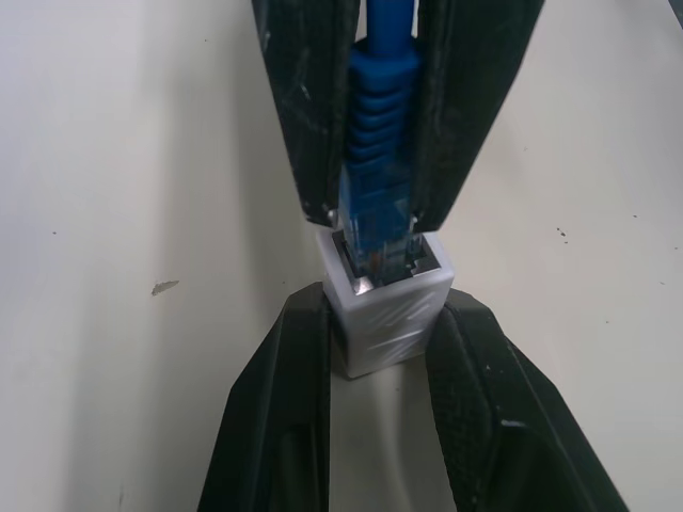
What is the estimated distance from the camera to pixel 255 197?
0.117 m

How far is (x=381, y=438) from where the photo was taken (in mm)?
88

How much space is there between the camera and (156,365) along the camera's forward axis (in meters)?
0.096

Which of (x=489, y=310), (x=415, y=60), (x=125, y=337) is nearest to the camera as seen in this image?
(x=415, y=60)

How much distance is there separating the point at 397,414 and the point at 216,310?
0.160 feet

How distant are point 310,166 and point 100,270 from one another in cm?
7.8

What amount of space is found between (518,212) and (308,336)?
7.2 centimetres

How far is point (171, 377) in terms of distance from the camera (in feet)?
0.312

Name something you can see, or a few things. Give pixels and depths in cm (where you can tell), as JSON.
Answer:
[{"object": "blue cable", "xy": [383, 128]}, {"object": "white coupler", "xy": [390, 309], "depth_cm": 7.5}]

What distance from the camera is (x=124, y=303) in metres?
0.103

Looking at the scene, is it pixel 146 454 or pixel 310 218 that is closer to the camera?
pixel 310 218

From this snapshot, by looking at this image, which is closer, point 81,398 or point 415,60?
point 415,60

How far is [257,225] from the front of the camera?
11.3 cm

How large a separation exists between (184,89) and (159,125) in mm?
16

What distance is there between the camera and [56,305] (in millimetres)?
102

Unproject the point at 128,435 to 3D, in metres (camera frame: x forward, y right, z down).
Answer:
(0.090, -0.046, 0.039)

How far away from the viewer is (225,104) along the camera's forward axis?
0.435 feet

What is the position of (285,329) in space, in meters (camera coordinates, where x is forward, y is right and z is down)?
(0.074, -0.010, 0.013)
